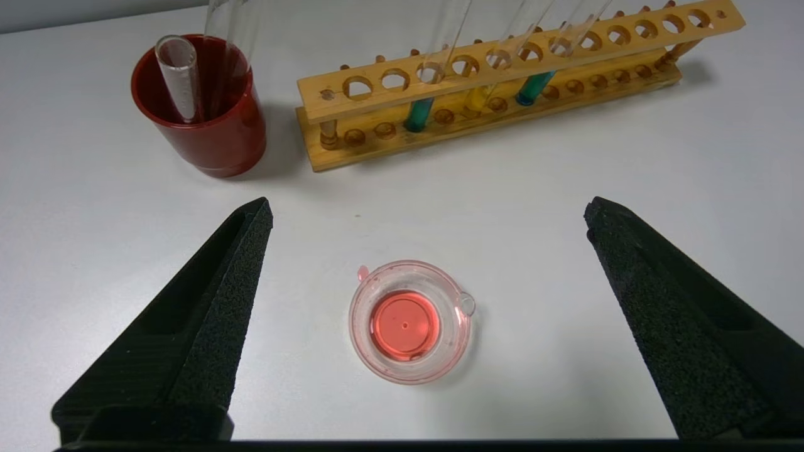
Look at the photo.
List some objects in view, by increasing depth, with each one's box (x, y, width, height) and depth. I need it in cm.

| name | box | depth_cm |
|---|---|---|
| glass test tube | [155, 35, 48, 89] | 20.5 |
| glass test tube | [404, 0, 68, 132] | 25.6 |
| glass test tube | [204, 0, 61, 119] | 25.6 |
| wooden test tube rack | [296, 0, 449, 171] | 30.1 |
| dark red cup | [131, 35, 135, 143] | 30.8 |
| glass test tube | [464, 0, 90, 117] | 31.0 |
| glass test tube | [515, 0, 97, 106] | 31.3 |
| clear cup with red liquid | [349, 261, 126, 124] | 33.1 |

